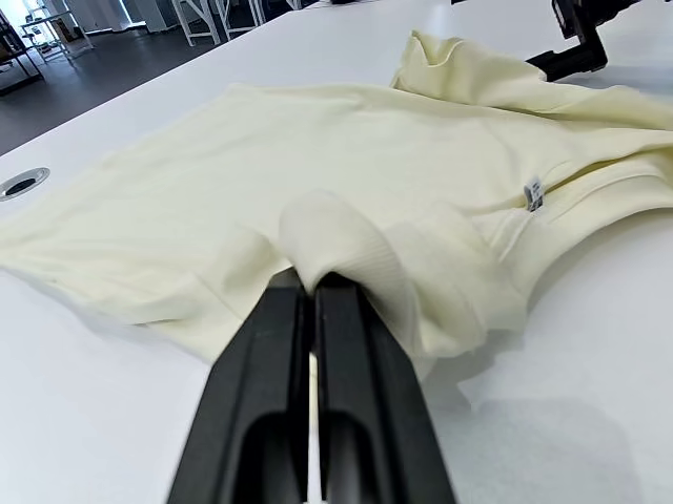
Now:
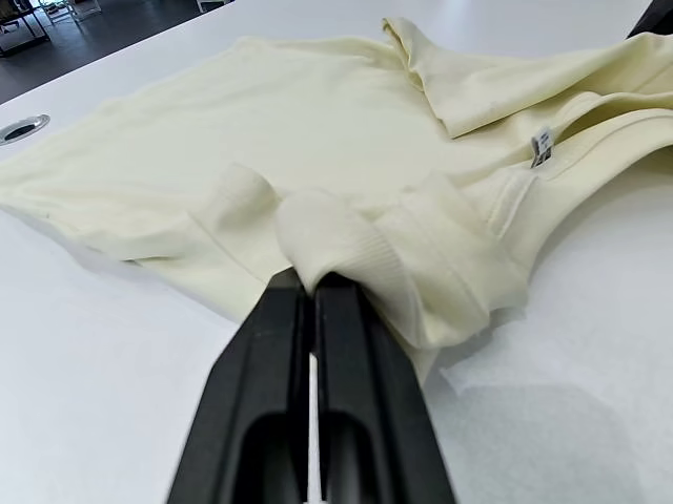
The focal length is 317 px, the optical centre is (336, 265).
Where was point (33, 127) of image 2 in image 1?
[33, 181]
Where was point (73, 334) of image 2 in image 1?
[83, 403]
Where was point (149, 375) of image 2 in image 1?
[160, 445]
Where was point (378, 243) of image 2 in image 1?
moved
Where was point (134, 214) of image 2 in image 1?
[138, 274]
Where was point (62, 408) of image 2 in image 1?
[77, 484]
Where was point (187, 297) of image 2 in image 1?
[194, 361]
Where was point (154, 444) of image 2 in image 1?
out of view
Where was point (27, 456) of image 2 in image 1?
out of view
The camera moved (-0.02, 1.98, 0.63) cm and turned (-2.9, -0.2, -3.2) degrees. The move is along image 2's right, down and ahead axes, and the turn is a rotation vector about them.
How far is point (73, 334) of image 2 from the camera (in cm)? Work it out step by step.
Same point in image 1: (83, 403)
Lens distortion: small
With the camera's turn undone = (83, 403) rotated by (2.9, 0.2, 3.2) degrees = (83, 370)
Disparity in y = 370 - 334 = 36 px
Pixels from centre = 370 - 265 = 105 px
Depth = (focal length · move down - pixels from centre · move ahead) / disparity = (317 · 1.98 - 105 · 0.63) / 36 = (627.66 - 66.15) / 36 = 561.51 / 36 = 15.6 cm
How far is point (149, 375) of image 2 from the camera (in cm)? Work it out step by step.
Same point in image 1: (160, 445)
Lens distortion: small
With the camera's turn undone = (160, 445) rotated by (2.9, 0.2, 3.2) degrees = (157, 414)
Disparity in y = 414 - 375 = 39 px
Pixels from centre = 414 - 265 = 149 px
Depth = (focal length · move down - pixels from centre · move ahead) / disparity = (317 · 1.98 - 149 · 0.63) / 39 = (627.66 - 93.87) / 39 = 533.79 / 39 = 13.7 cm
